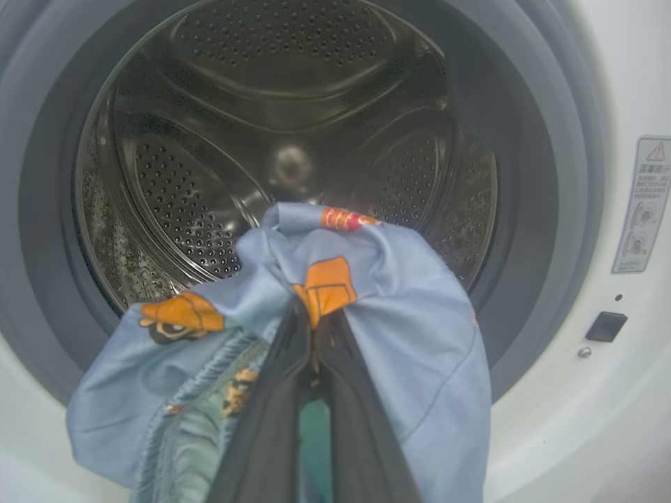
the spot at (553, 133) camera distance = 15.5 cm
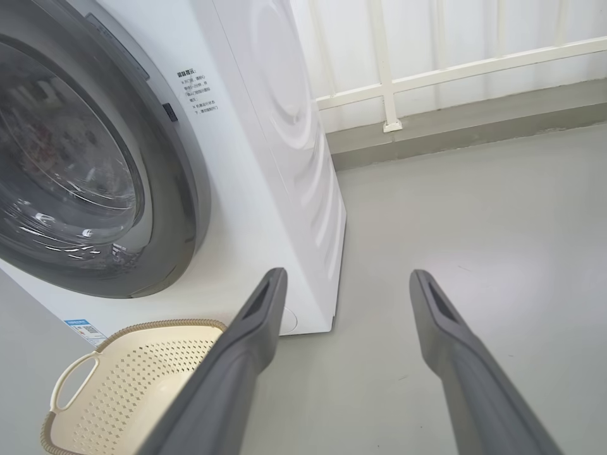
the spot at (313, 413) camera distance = 47.8 cm
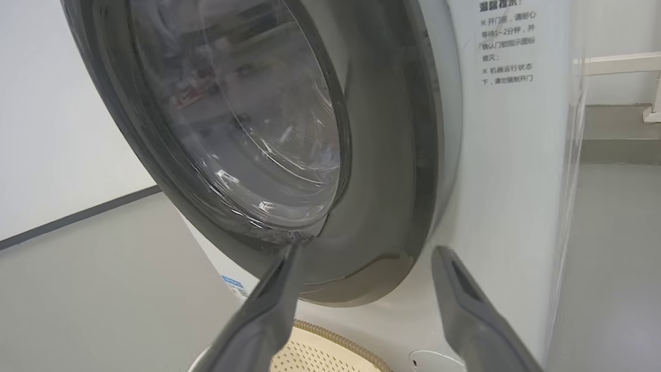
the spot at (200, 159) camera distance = 44.1 cm
